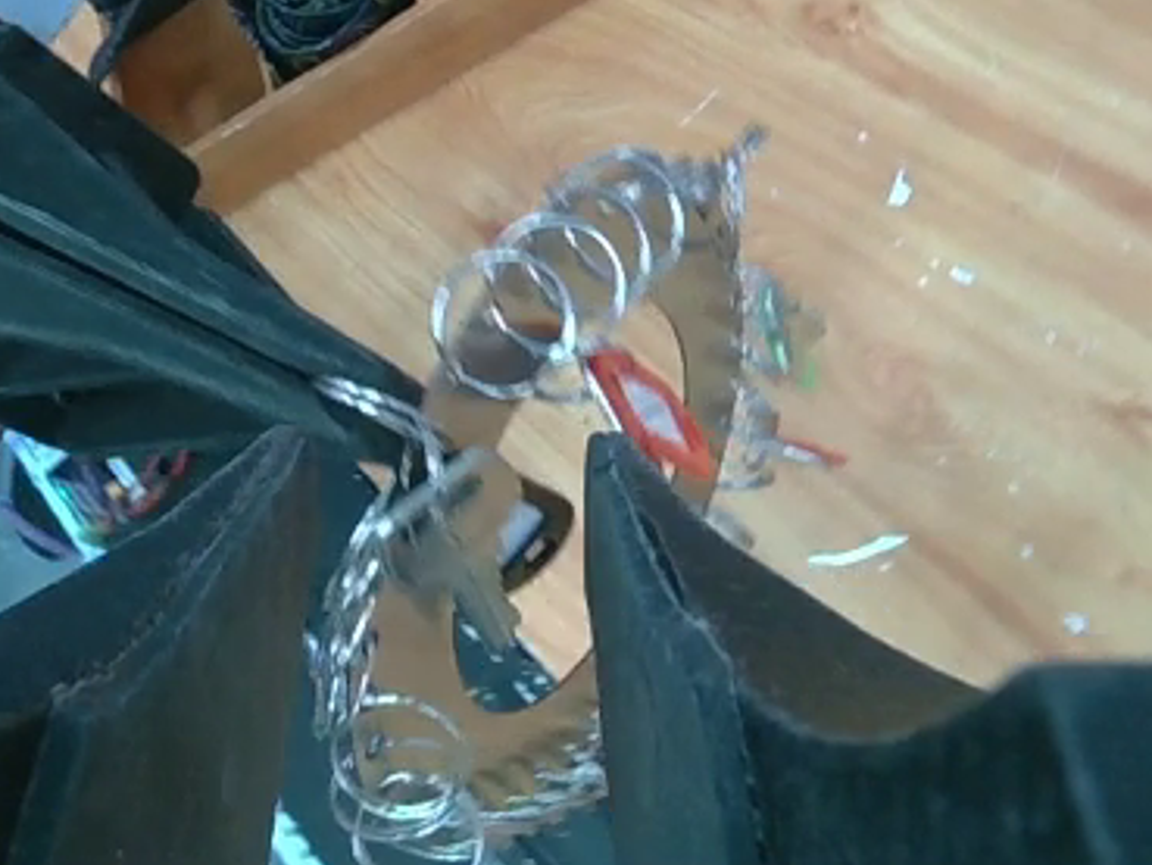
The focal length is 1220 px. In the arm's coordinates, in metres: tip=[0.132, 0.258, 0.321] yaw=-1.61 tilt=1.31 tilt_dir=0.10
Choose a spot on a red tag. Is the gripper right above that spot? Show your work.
Red tag: pixel (650, 413)
Where the gripper would land: (902, 694)
Error right in the picture ≈ 0.004 m
Error up in the picture ≈ 0.024 m
Picture right, in the arm's axes = (cos(yaw), sin(yaw)) = (cos(-1.61), sin(-1.61)) = (-0.039, -0.999)
Picture up, in the arm's axes = (-sin(yaw), cos(yaw)) = (0.999, -0.039)
Move = error right × picture right + error up × picture up = 0.004 × (-0.039, -0.999) + 0.024 × (0.999, -0.039) = (0.024, -0.005) m
Target = tip + move = (0.132, 0.258) + (0.024, -0.005) = (0.156, 0.253) m
Length of the move = √(0.024² + (-0.005)²) = 0.025 m
Lined up (within 0.02 m)? 0.025 ≥ 0.02, so no
